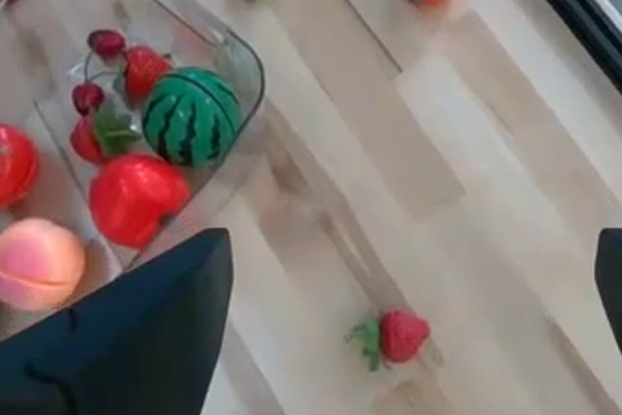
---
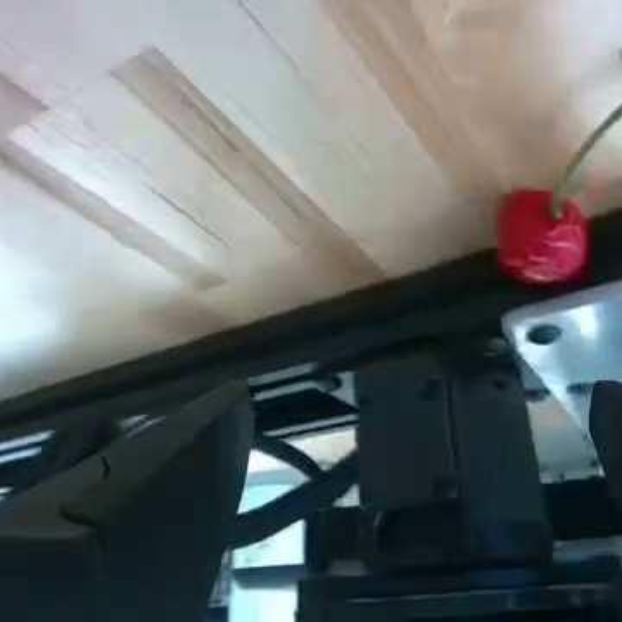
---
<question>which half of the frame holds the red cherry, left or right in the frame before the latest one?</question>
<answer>Left</answer>
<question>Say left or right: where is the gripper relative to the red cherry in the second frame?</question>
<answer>Left</answer>
